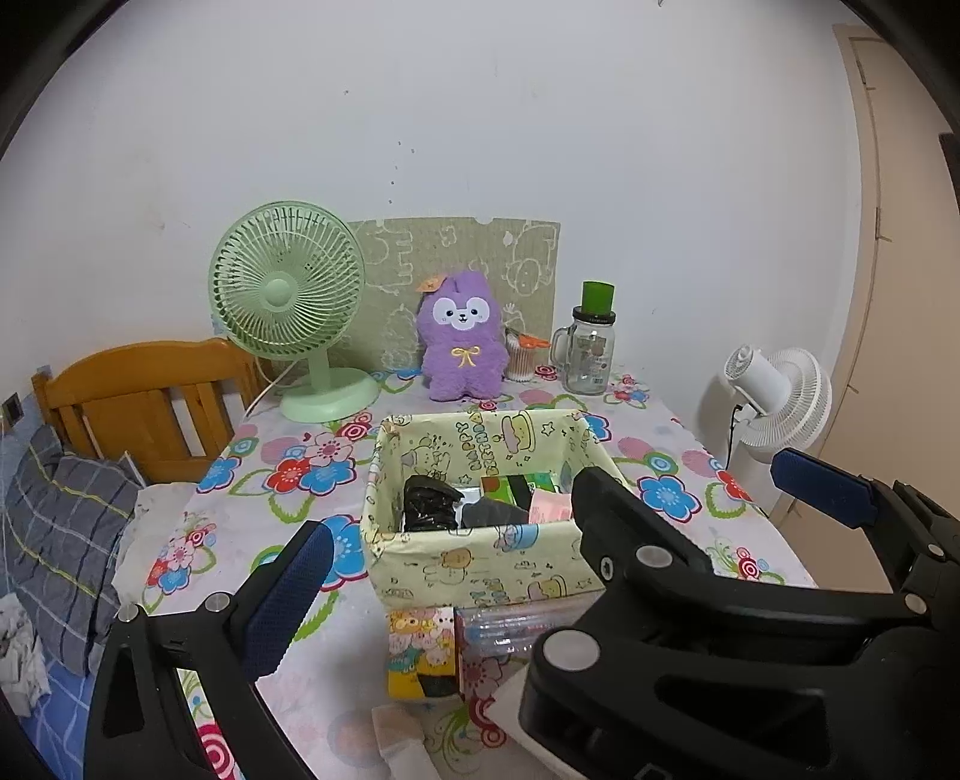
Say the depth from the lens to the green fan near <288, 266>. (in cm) That's 36.7 cm.
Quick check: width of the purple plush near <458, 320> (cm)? I'd estimate 12.5 cm.
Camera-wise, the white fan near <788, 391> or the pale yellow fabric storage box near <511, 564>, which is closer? The closer one is the pale yellow fabric storage box.
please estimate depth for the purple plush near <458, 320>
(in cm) It's roughly 56.4 cm from the lens.
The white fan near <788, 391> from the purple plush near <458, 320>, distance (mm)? Somewhere around 723 mm.
